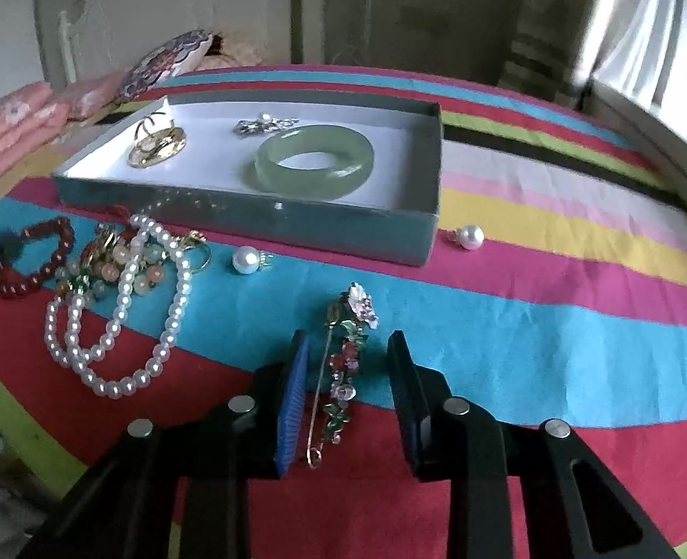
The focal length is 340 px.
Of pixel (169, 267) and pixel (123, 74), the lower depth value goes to pixel (169, 267).
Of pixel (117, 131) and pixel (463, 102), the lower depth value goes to pixel (117, 131).
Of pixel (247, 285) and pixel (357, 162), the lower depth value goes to pixel (247, 285).
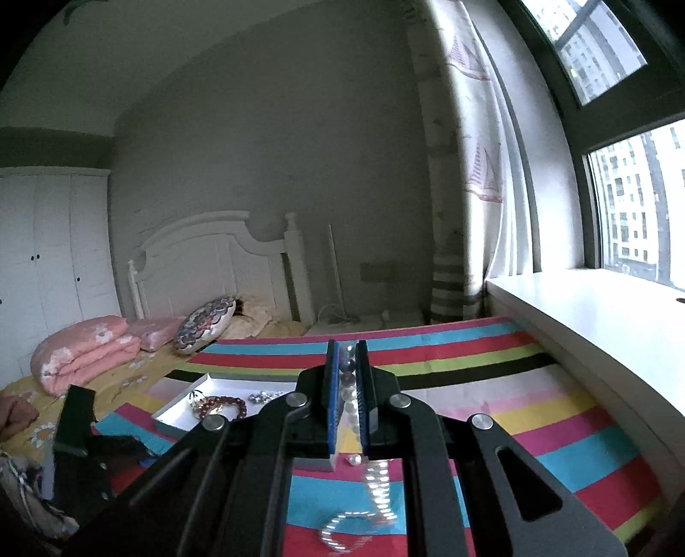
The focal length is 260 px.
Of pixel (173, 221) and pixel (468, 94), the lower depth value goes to pixel (468, 94).
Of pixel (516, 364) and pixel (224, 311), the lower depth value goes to pixel (516, 364).
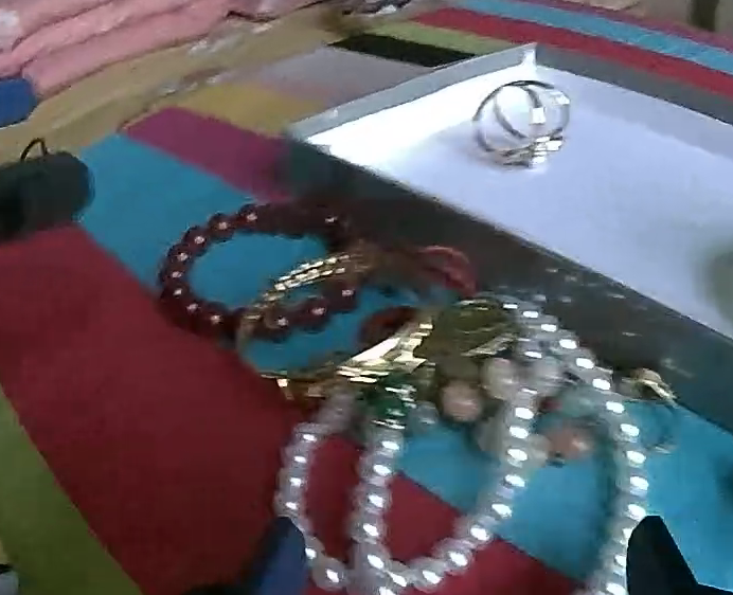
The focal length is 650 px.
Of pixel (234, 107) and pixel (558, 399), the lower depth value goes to pixel (558, 399).
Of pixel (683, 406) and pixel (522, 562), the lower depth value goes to pixel (522, 562).
